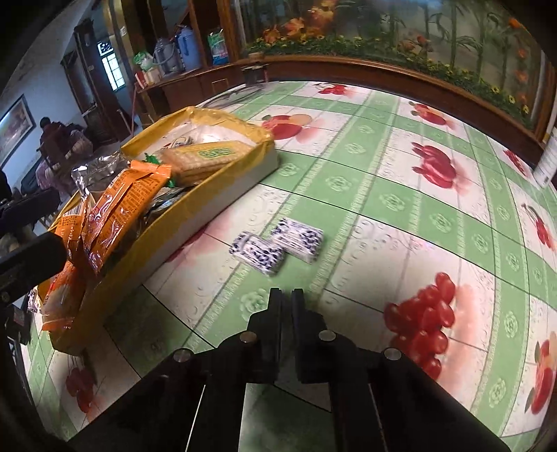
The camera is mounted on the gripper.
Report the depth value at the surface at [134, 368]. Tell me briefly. I'd estimate 10.7 cm.
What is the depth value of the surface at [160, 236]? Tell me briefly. Roughly 13.8 cm.
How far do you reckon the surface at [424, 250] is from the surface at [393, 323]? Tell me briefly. I'd say 6.4 cm.
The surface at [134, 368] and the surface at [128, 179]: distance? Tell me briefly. Straight line: 14.0 cm.
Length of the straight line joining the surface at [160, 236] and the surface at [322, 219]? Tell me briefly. Somewhere around 12.4 cm.
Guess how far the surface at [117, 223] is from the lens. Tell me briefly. It's 11.1 cm away.
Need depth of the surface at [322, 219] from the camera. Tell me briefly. I'd say 16.4 cm.
